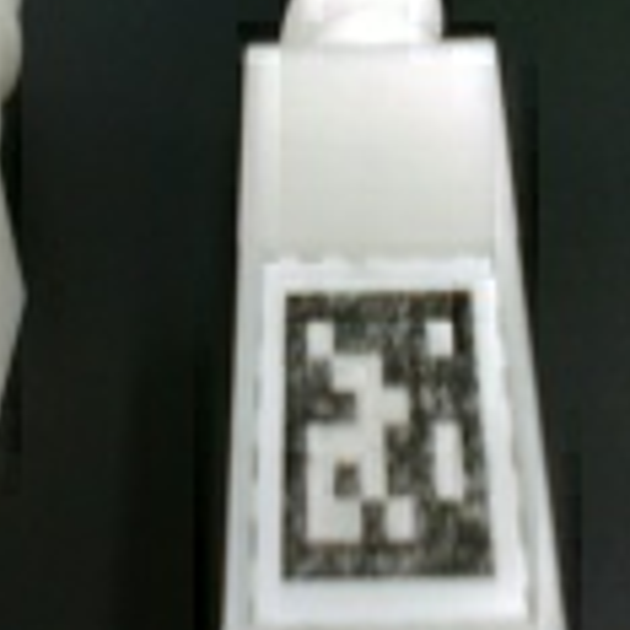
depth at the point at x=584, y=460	11.8 centimeters
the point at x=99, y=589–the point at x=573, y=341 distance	7.0 centimeters
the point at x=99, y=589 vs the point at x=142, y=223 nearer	The point at x=99, y=589
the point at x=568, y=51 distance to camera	14.9 centimeters
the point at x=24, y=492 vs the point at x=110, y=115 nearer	The point at x=24, y=492
